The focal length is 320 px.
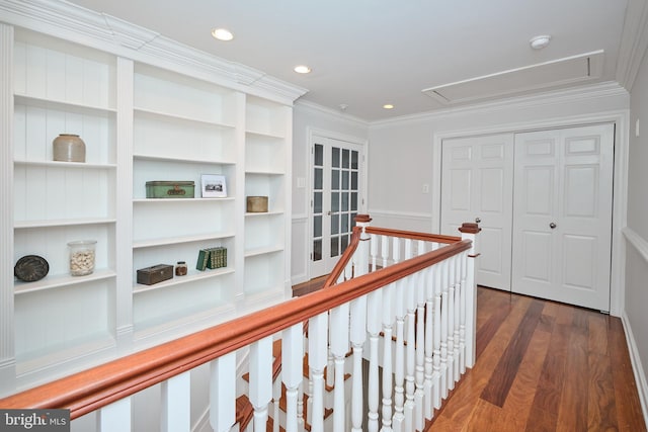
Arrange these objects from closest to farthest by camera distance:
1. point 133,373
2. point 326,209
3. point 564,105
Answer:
point 133,373
point 564,105
point 326,209

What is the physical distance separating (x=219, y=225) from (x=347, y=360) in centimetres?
179

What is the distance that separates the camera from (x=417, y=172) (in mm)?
4617

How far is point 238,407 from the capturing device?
2232 mm

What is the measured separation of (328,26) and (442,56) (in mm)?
1041

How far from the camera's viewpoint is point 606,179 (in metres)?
3.22

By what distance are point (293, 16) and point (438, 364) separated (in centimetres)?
233

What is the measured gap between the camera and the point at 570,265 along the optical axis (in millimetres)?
3461

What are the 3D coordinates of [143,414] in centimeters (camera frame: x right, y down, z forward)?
(-131, 143, 232)

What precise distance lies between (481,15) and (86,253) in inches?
124

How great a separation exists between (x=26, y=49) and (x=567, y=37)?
12.2 feet

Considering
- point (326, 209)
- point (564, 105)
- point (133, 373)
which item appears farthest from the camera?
point (326, 209)

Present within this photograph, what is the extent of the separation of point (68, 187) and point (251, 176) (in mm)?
1656

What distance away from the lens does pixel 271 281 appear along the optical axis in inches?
147

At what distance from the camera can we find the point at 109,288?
252 centimetres

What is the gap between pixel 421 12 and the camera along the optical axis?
6.68 ft

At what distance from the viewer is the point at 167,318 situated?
9.45 feet

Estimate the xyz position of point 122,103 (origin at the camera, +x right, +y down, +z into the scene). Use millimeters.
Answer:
(-1476, -821, 2346)

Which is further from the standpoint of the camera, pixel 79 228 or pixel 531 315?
pixel 531 315

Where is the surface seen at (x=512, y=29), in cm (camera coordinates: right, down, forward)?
(130, -129, 222)

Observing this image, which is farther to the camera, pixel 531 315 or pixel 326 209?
pixel 326 209

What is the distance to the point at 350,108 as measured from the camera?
14.1ft

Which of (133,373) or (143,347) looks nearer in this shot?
(133,373)
